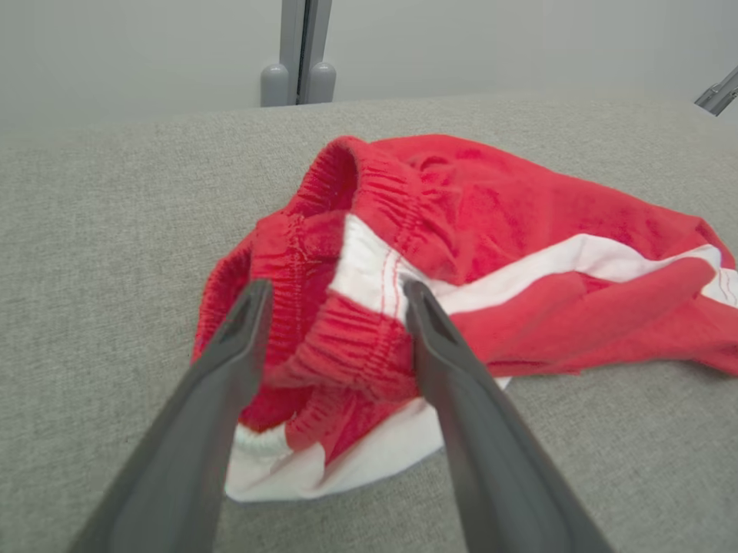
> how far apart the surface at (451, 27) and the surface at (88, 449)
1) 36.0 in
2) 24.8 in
2) 24.8 in
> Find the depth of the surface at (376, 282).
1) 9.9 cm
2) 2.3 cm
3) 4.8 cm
1) 9.9 cm
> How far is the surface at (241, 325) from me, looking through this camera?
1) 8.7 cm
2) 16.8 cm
1) 8.7 cm
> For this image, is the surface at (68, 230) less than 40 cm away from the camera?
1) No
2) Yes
2) Yes
